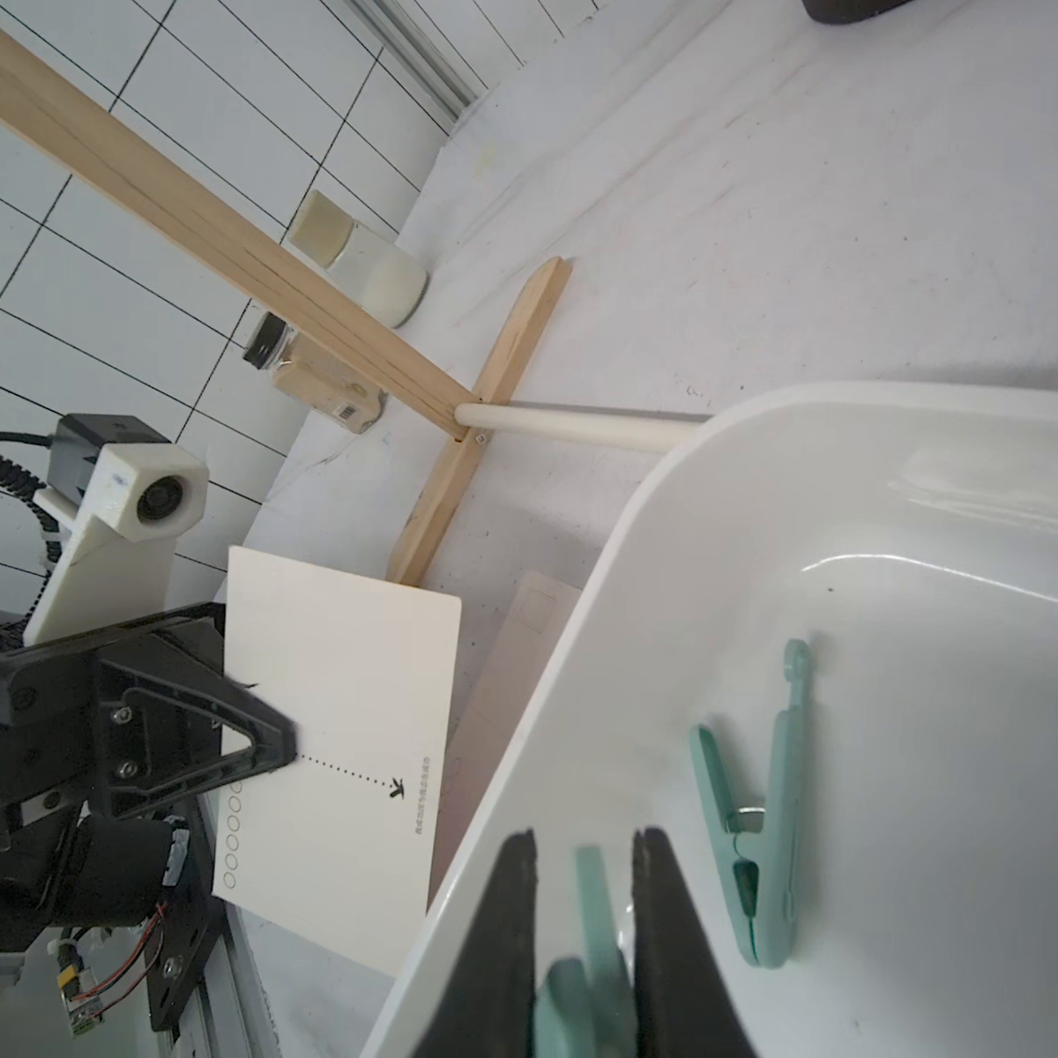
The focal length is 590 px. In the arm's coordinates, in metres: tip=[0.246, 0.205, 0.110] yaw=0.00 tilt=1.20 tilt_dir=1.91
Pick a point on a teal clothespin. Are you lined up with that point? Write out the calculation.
Teal clothespin: at (753, 835)
Spot straight below the gripper: (815, 908)
Offset right in the image ≈ -0.009 m
Offset up in the image ≈ 0.015 m
Image right, in the arm's axes = (cos(yaw), sin(yaw)) = (cos(0.00), sin(0.00)) = (1.000, 0.000)
Image up, in the arm's axes = (-sin(yaw), cos(yaw)) = (0.000, 1.000)
Move = offset right × image right + offset up × image up = -0.009 × (1.000, 0.000) + 0.015 × (0.000, 1.000) = (-0.009, 0.015) m
Target = tip + move = (0.246, 0.205) + (-0.009, 0.015) = (0.237, 0.220) m
Distance to move = √((-0.009)² + 0.015²) = 0.017 m
Lined up (within 0.02 m)? 0.017 < 0.02, so yes
